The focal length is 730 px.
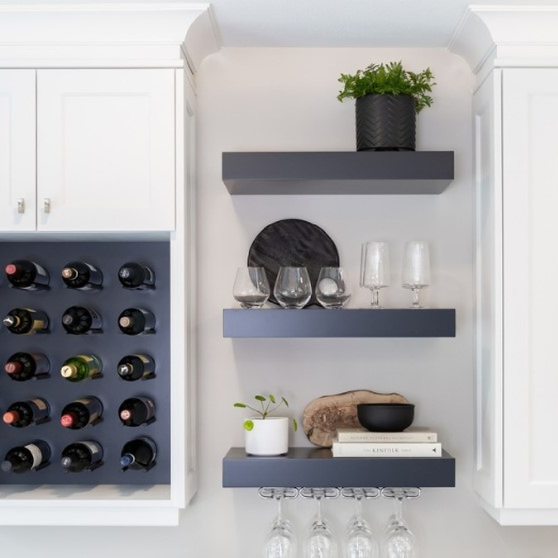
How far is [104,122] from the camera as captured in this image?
6.75 feet

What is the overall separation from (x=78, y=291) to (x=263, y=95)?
867 mm

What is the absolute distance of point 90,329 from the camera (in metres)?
2.28

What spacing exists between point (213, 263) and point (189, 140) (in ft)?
1.29

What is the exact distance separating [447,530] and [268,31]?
1.66m

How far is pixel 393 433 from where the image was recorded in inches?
84.3

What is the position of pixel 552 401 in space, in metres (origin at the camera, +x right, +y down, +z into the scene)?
(0.76, 0.34, 2.04)

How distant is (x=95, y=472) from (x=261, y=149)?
1152mm

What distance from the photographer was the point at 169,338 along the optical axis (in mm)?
2303

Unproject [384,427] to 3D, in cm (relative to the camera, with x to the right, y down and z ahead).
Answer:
(31, 44, 215)

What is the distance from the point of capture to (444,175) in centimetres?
210

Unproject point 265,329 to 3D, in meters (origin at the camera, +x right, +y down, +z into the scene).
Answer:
(-0.04, 0.14, 2.10)

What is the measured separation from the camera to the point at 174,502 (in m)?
2.06

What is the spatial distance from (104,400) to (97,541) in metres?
0.46

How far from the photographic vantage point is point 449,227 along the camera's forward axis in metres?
2.36

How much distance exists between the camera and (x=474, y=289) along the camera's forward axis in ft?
7.65

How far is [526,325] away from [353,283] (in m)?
0.56

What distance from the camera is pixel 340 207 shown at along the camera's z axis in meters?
2.37
